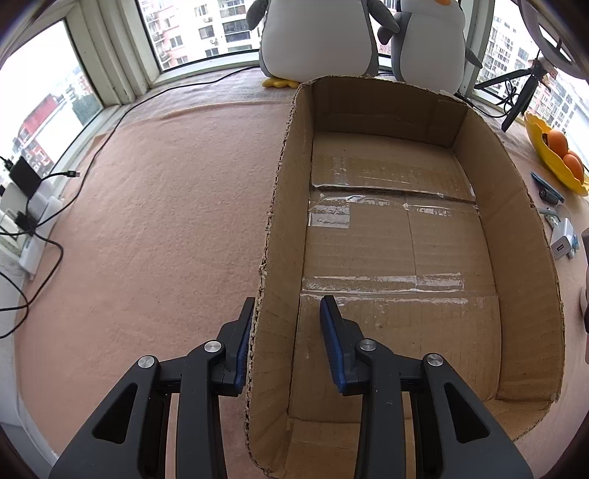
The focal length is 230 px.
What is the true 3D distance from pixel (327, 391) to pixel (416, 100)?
It comes to 24.2 centimetres.

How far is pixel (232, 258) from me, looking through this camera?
It's 15.4 centimetres away.

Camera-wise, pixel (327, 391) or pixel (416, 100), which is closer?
Closer: pixel (327, 391)

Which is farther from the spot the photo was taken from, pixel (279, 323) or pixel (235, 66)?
Pixel (235, 66).

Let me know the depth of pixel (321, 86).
Estimated at 16.4 centimetres.

